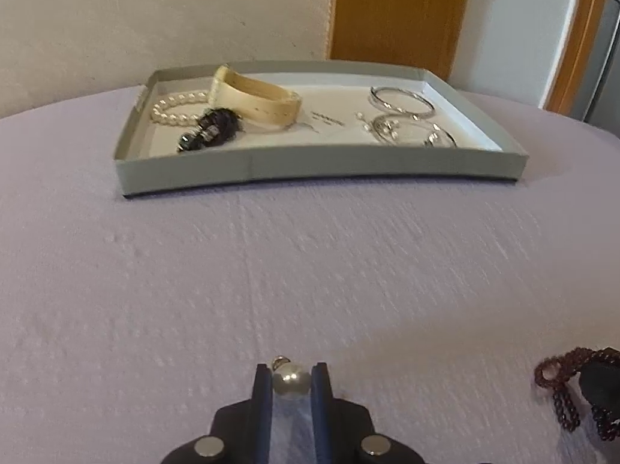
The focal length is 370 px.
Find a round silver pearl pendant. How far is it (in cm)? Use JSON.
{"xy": [291, 380], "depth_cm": 13.1}
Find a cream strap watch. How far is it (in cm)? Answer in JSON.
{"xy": [264, 104], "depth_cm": 24.3}
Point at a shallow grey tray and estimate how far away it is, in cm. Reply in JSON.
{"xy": [318, 161], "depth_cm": 21.2}
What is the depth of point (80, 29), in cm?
28.7
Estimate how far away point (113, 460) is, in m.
0.115
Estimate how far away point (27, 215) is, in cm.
19.8
